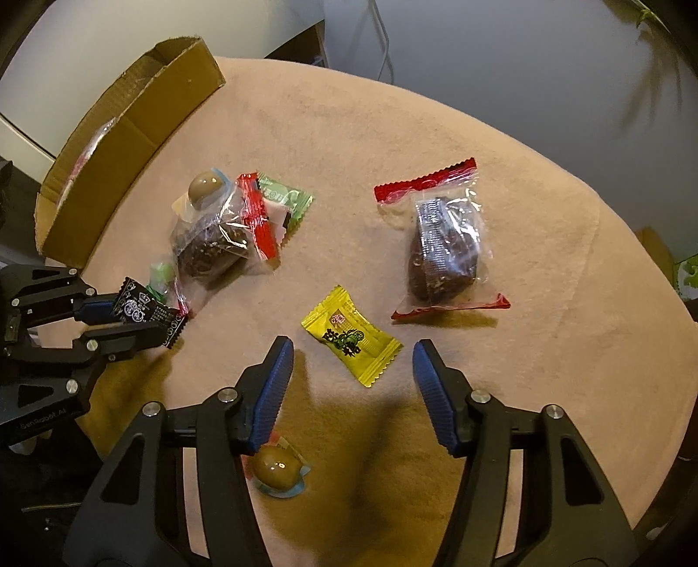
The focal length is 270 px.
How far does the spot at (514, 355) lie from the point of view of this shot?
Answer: Depth: 116mm.
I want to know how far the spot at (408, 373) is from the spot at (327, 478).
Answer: approx 73mm
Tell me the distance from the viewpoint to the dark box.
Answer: There isn't a dark box in this view.
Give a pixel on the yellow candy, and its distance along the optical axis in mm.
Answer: (351, 336), 123mm
